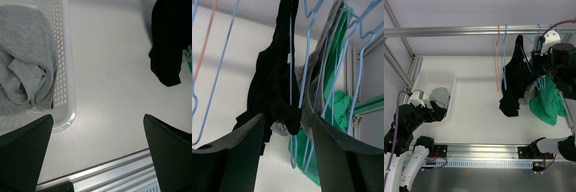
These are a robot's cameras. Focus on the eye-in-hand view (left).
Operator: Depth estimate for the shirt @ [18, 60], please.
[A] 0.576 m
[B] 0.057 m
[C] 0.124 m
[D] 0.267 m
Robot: [D] 0.267 m
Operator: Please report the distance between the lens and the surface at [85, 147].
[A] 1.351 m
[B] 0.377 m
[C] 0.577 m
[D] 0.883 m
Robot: [B] 0.377 m
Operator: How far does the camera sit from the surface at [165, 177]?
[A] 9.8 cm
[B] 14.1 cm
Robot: [A] 9.8 cm
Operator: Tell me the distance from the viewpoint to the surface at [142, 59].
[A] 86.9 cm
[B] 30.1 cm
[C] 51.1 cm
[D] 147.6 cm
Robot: [C] 51.1 cm
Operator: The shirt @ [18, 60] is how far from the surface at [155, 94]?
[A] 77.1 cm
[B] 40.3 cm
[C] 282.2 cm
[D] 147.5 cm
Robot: [B] 40.3 cm
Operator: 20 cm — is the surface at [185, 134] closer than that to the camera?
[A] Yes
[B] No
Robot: [A] Yes
